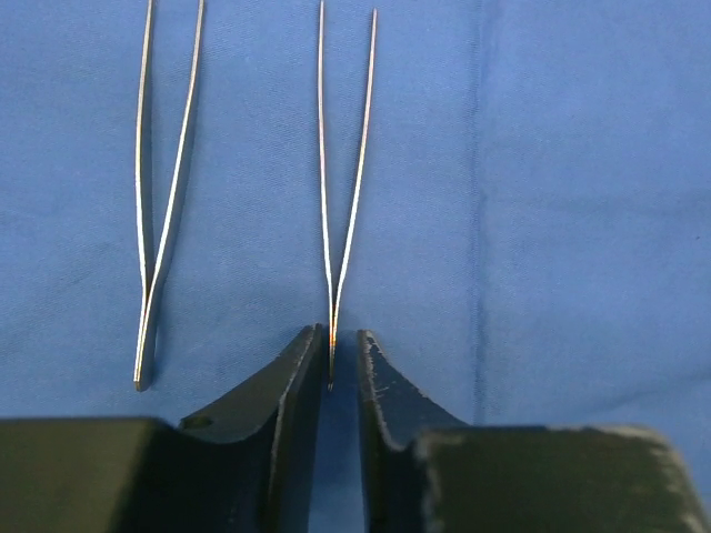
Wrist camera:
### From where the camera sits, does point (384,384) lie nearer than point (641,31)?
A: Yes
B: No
A

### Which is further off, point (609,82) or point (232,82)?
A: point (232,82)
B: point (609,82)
B

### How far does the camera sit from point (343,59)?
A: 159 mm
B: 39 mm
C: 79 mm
A

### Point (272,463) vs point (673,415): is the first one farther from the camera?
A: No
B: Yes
A

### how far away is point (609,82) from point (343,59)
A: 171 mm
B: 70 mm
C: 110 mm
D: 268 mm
C

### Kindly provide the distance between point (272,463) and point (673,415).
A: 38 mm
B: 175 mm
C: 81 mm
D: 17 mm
B

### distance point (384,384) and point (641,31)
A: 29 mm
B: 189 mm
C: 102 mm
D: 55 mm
B

